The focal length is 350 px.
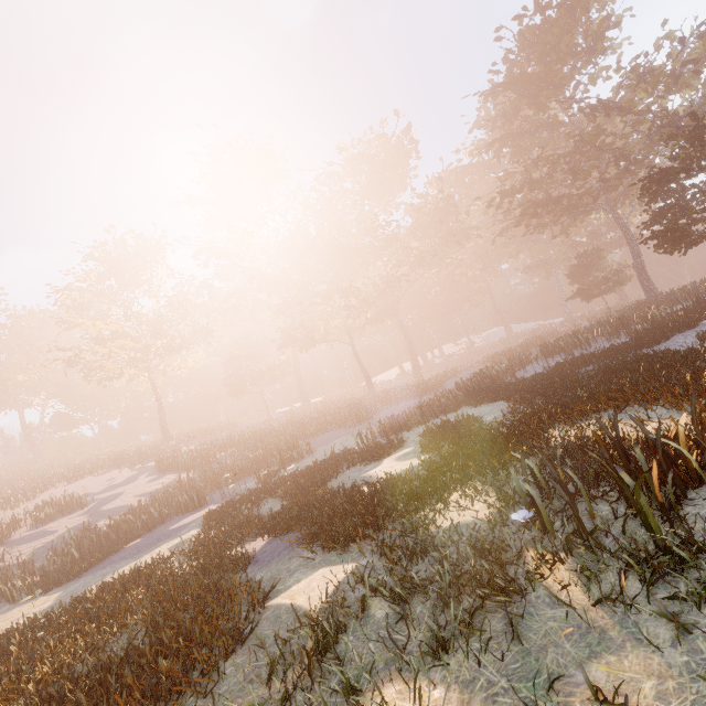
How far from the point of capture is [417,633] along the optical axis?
3820 millimetres

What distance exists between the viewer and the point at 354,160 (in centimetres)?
4762

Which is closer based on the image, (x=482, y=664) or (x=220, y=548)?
(x=482, y=664)

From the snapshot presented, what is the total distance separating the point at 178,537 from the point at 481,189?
213ft

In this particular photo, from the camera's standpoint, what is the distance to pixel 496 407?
15195 mm

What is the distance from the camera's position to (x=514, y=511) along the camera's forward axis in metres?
5.61

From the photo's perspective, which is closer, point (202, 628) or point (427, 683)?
point (427, 683)

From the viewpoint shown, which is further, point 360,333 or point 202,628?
point 360,333

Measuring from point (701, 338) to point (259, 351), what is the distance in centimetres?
4719

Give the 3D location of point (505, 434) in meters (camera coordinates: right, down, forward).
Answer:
(4.13, 2.19, 9.54)

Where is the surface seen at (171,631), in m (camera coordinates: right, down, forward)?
(-2.92, 4.48, 5.68)

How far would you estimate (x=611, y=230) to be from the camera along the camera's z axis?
4906 centimetres

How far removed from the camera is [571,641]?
3256 millimetres

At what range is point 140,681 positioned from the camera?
16.7 feet

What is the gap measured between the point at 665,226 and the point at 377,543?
21.6 metres

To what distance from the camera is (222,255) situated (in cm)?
4238

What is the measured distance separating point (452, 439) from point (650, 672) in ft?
30.9

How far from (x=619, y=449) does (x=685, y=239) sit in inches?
729

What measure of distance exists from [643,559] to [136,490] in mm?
32532

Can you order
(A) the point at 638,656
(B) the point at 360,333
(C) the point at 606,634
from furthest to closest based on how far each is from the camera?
(B) the point at 360,333
(C) the point at 606,634
(A) the point at 638,656

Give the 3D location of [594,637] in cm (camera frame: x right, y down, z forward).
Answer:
(219, 258, 321)

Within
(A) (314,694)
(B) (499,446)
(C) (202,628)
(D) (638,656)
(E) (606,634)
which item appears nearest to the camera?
(D) (638,656)

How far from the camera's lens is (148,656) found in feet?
17.7
